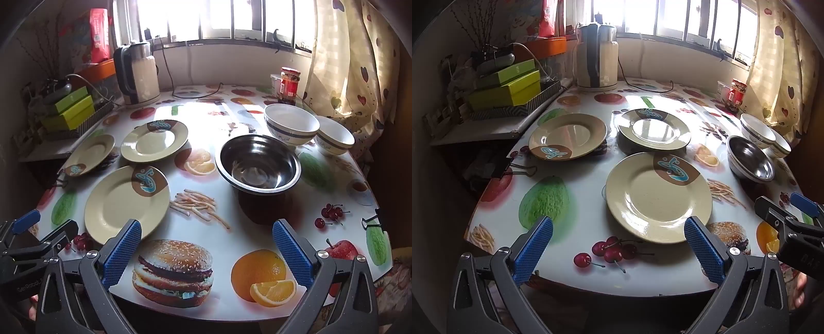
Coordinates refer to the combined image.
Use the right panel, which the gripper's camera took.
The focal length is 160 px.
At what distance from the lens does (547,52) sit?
0.412 metres

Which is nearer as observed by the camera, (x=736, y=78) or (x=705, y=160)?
(x=705, y=160)

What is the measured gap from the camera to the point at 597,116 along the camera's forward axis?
35.3cm

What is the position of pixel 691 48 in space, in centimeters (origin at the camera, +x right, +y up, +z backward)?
(34.2, 57.4, -49.5)

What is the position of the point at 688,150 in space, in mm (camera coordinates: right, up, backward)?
(137, 43, -282)

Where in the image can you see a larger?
(757, 130)

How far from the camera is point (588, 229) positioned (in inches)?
6.99

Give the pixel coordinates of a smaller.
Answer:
(780, 148)

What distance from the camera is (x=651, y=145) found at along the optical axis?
10.42 inches

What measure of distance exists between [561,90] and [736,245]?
0.695m

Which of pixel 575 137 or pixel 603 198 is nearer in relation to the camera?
pixel 603 198

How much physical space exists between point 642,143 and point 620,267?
0.633 ft

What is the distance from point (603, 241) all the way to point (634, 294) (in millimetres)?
69

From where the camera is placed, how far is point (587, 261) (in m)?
0.151

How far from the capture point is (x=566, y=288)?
5.10 inches

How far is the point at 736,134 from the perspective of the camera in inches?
13.66

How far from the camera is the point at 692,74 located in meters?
0.591

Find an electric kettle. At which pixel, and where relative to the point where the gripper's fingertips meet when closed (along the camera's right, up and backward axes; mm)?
[596, 56], offset (-55, 352, -216)

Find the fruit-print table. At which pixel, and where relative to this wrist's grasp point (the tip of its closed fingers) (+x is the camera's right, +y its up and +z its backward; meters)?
(577, 226), offset (-0.048, -0.031, -0.049)

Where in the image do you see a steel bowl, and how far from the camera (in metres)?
[749,161], 0.257 metres

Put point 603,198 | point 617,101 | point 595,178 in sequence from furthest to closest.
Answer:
point 617,101
point 595,178
point 603,198

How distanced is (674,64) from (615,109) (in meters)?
0.478
